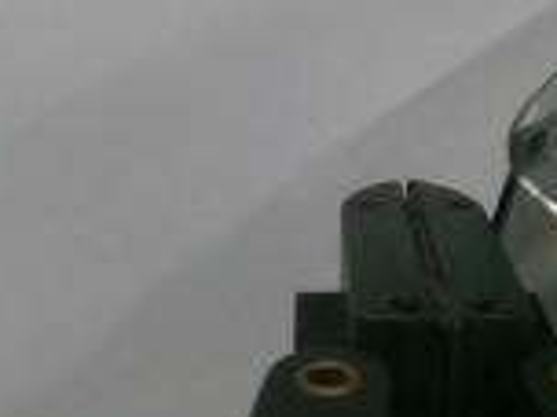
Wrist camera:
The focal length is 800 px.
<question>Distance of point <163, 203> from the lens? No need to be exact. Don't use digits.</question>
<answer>Thirteen centimetres.</answer>
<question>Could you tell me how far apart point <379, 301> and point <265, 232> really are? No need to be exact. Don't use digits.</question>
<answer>Five centimetres.</answer>
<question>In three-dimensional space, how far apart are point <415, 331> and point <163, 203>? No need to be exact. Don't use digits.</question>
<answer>Seven centimetres.</answer>
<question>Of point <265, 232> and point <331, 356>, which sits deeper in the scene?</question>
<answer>Point <265, 232>.</answer>
